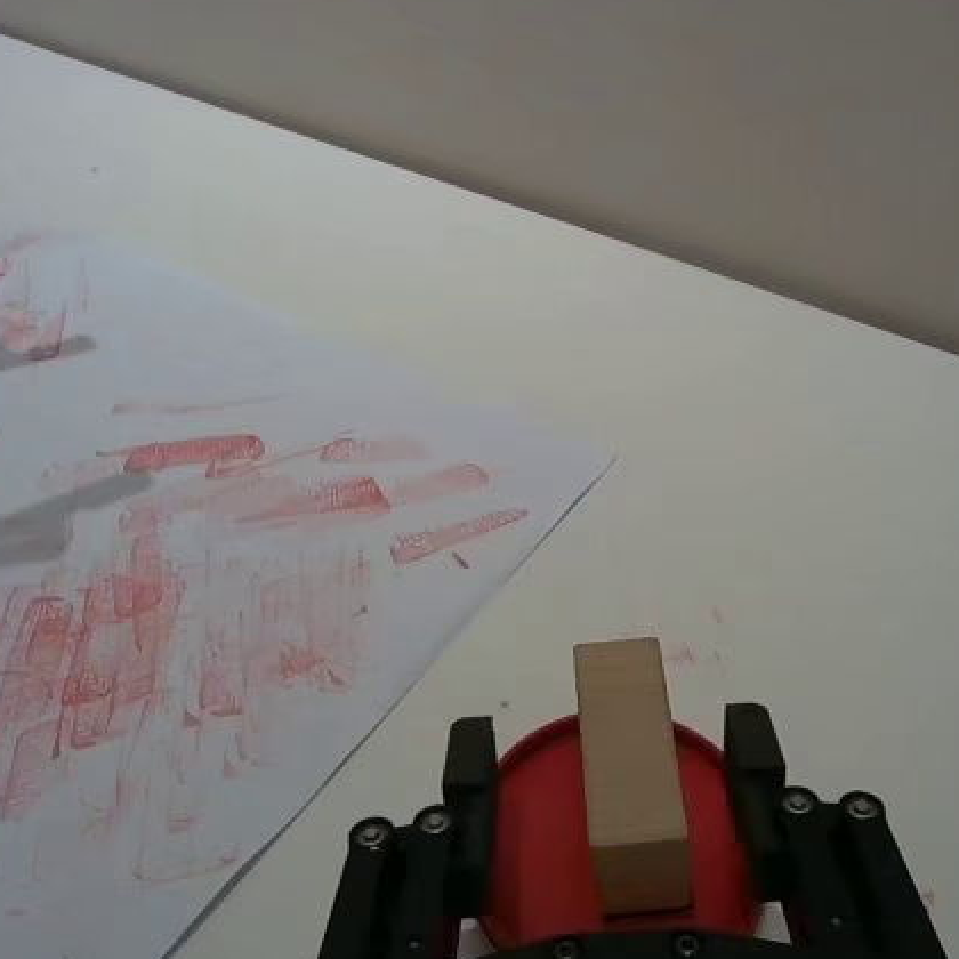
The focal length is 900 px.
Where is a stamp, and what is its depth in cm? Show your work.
Location: (629, 763)
Endpoints: (618, 639), (645, 914)
Apparent size = √((645 - 618)² + (914 - 639)²) = 276 px
Actual size ≈ 4.6 cm
Distance from the camera = focal length × actual size / apparent size = 900 × 4.6 / 276 = 15.0 cm
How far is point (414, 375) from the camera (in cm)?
32.2
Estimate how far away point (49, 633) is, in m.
0.237
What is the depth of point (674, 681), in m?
0.241
